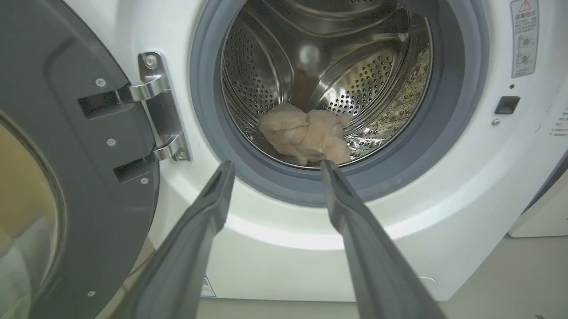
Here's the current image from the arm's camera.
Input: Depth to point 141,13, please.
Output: Estimated at 214 mm.
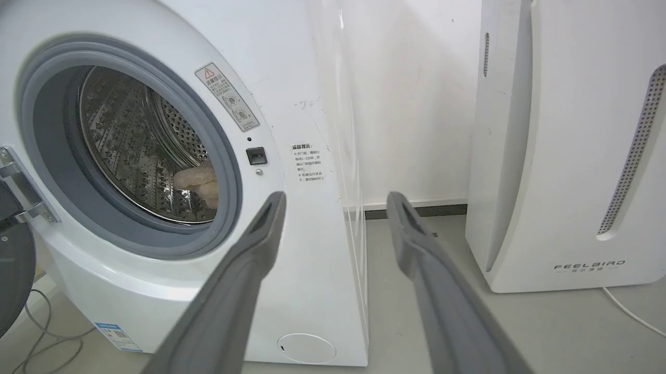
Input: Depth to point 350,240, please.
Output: Estimated at 370 mm.
